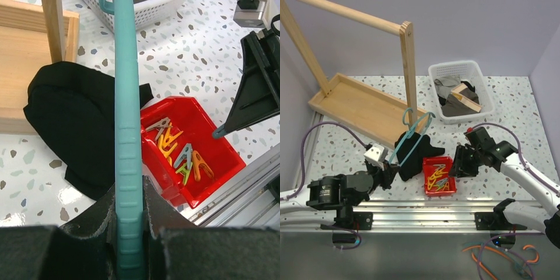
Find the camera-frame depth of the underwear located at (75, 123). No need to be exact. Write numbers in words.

thirteen inches

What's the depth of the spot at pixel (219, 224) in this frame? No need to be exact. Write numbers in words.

fifteen inches

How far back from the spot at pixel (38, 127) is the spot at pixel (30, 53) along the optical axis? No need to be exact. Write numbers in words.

four inches

